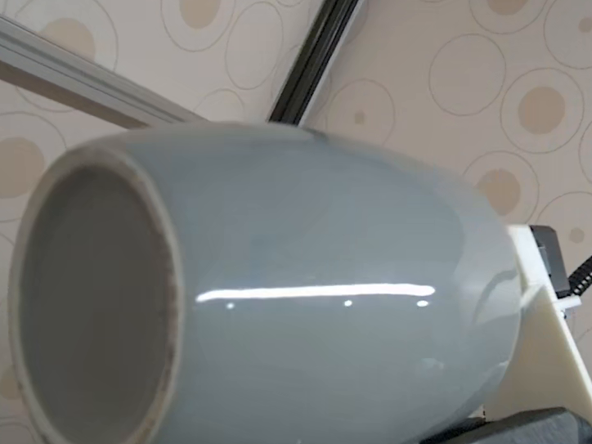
measured depth of the surface at [207, 330]: 0.087 m.
camera-to-surface at [201, 302] distance: 0.086 m.
distance from the surface at [334, 215] to the surface at [534, 65]: 0.679 m.
true distance the surface at [201, 302] to the surface at [207, 330]: 0.004 m.
closer one (the surface at [334, 215], the surface at [25, 34]): The surface at [334, 215].
more distant of the surface at [172, 396] / the surface at [553, 162]: The surface at [553, 162].
the surface at [534, 65] depth value: 0.681 m.
